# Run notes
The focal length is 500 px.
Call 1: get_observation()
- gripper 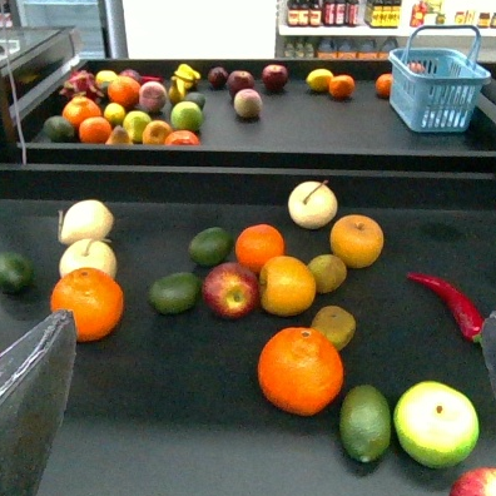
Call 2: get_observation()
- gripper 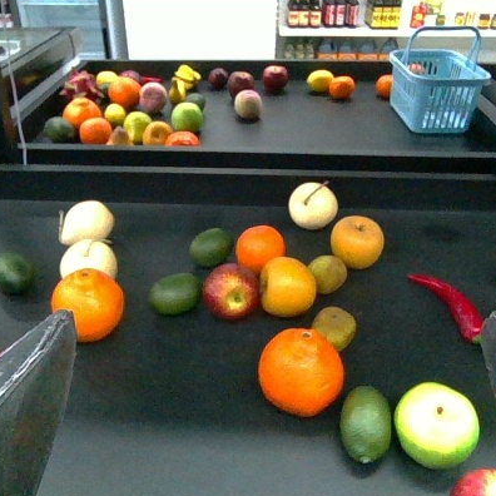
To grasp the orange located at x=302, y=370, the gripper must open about 10 centimeters.
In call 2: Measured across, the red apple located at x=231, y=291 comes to 8 centimeters.
